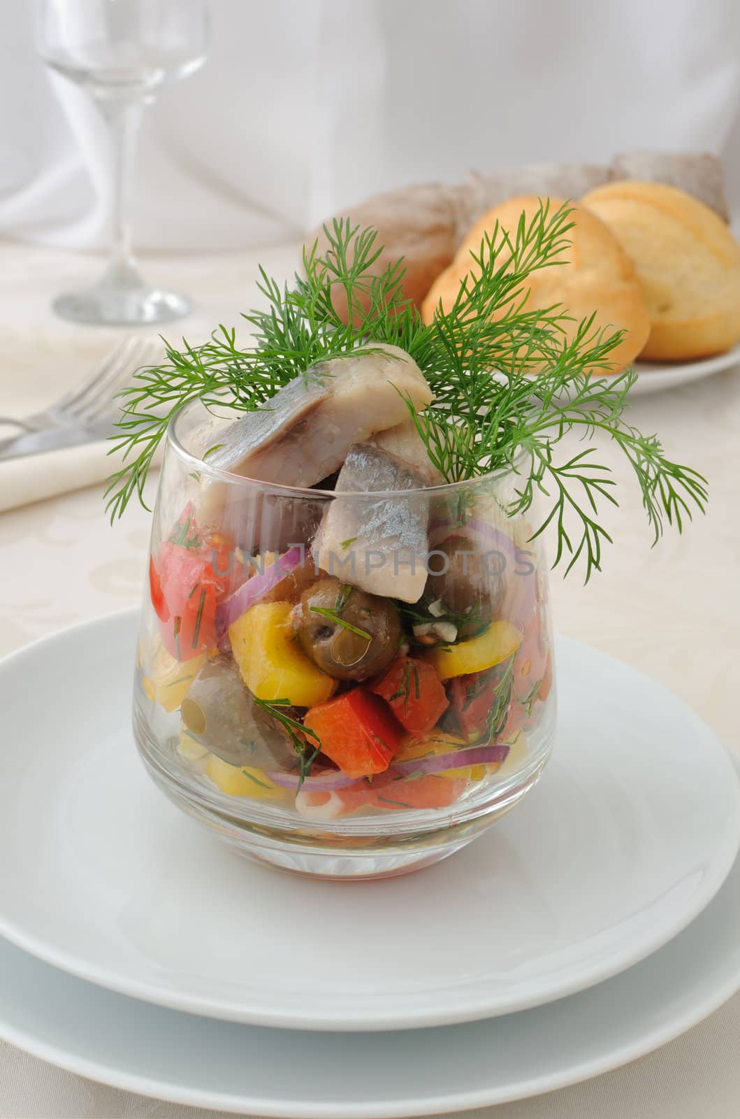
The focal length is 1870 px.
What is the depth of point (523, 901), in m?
0.382
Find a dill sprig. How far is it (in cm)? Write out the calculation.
Location: (460, 361)
Opposite edges: (169, 348), (706, 482)
Span in the image = √((706 − 169)² + (482 − 348)²) = 553 px
True span ≈ 12.0 cm
Distance = focal length × true span ÷ span in the image = 1870 × 12.0 ÷ 553 = 40.6 cm
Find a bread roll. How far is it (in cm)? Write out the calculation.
Location: (564, 280)
Opposite edges: (462, 244), (643, 302)
Span in the image = √((643 − 462)² + (302 − 244)²) = 190 px
True span ≈ 7.3 cm
Distance = focal length × true span ÷ span in the image = 1870 × 7.3 ÷ 190 = 71.8 cm
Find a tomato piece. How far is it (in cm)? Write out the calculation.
Location: (186, 596)
Opposite edges: (181, 531), (189, 658)
Span in the image = √((189 − 181)² + (658 − 531)²) = 127 px
True span ≈ 2.5 cm
Distance = focal length × true span ÷ span in the image = 1870 × 2.5 ÷ 127 = 36.8 cm
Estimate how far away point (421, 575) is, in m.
0.352
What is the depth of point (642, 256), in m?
0.763
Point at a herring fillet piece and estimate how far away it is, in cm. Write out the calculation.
Location: (322, 417)
Opposite edges: (221, 468), (418, 367)
Span in the image = √((418 − 221)² + (468 − 367)²) = 221 px
True span ≈ 4.3 cm
Distance = focal length × true span ÷ span in the image = 1870 × 4.3 ÷ 221 = 36.4 cm
